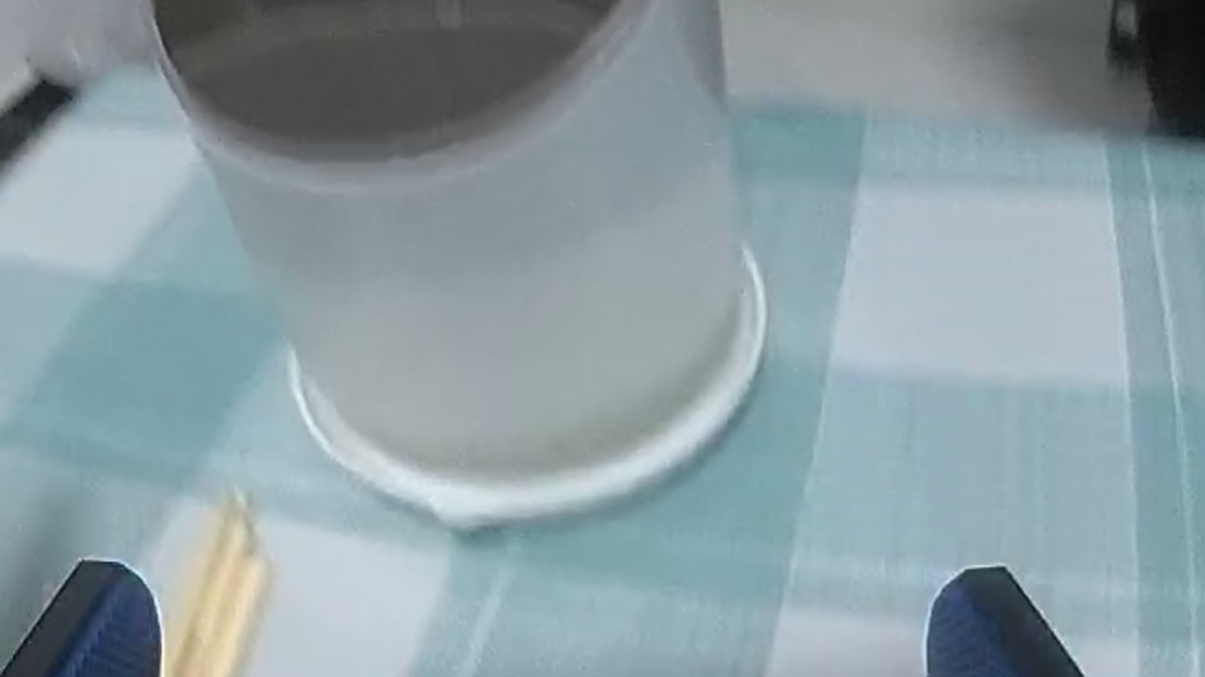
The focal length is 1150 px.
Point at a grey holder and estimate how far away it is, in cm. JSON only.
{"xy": [463, 131], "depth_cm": 17.9}
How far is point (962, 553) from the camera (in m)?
0.224
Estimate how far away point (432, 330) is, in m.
0.208
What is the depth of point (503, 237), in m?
0.193
